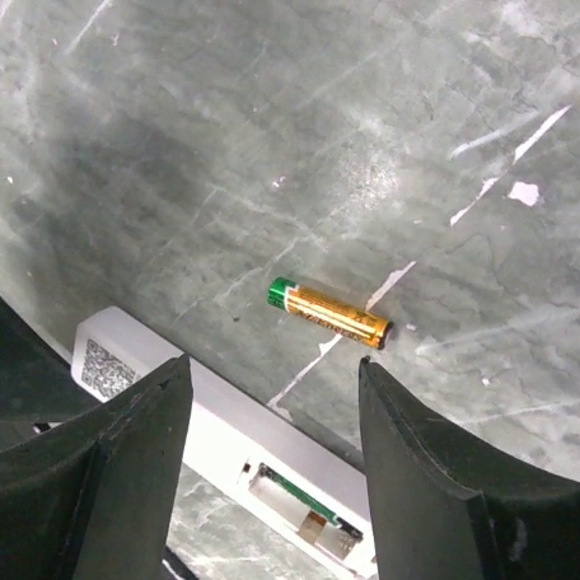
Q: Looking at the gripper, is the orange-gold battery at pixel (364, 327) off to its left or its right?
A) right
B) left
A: A) right
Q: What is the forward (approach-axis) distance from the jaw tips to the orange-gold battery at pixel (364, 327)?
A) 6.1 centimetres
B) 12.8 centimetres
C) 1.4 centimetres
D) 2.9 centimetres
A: D) 2.9 centimetres
